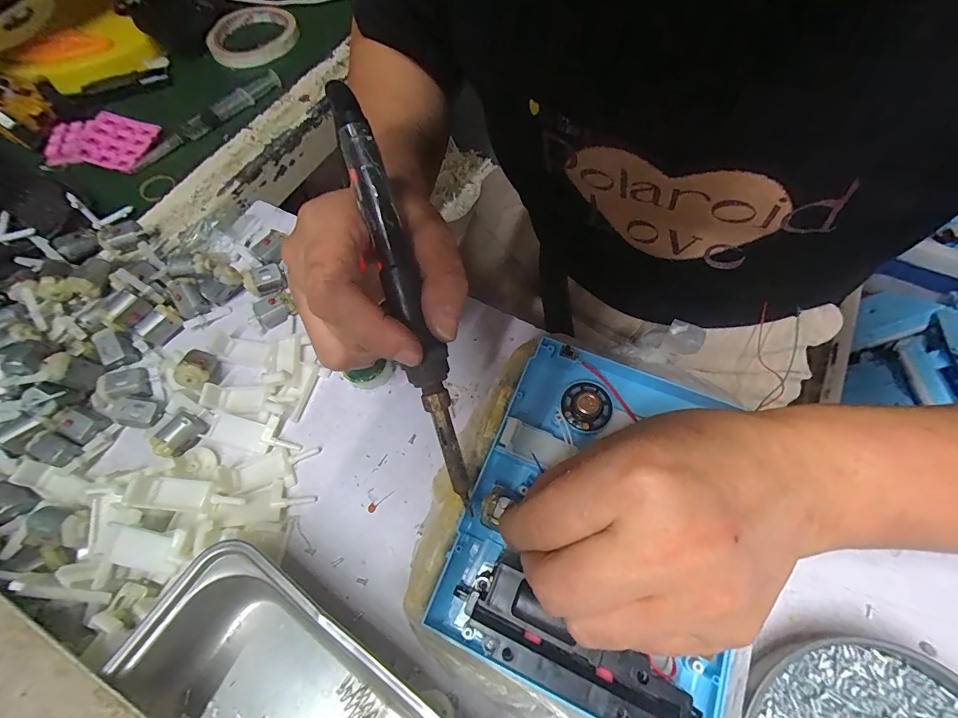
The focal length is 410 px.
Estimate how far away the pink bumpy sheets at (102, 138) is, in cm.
38.0
